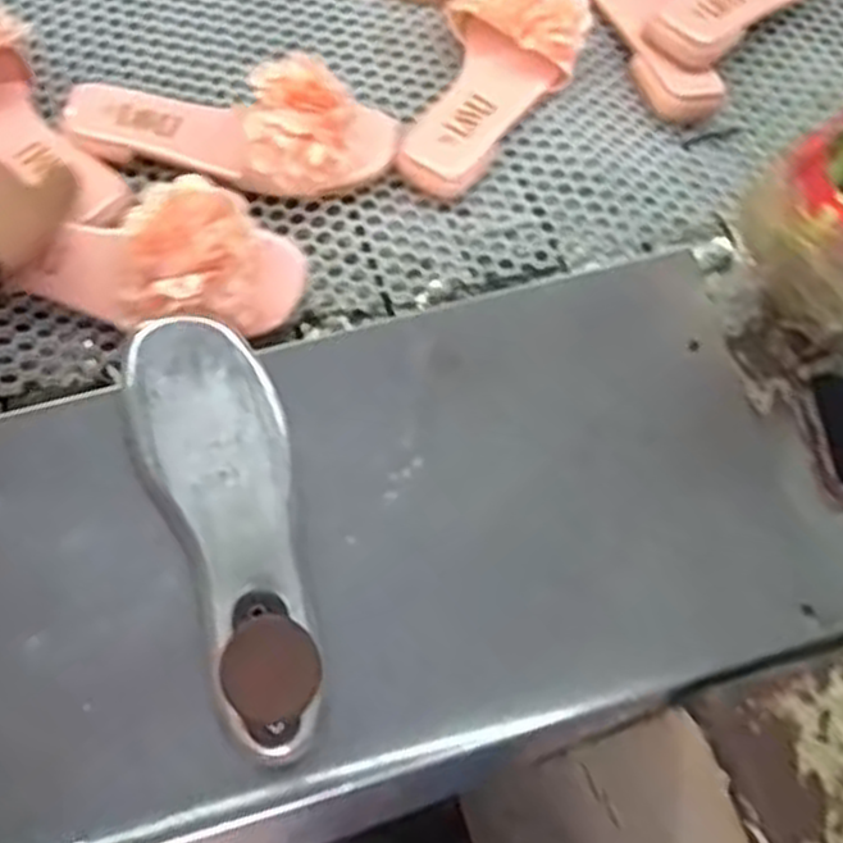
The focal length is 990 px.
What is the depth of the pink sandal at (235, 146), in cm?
70.8
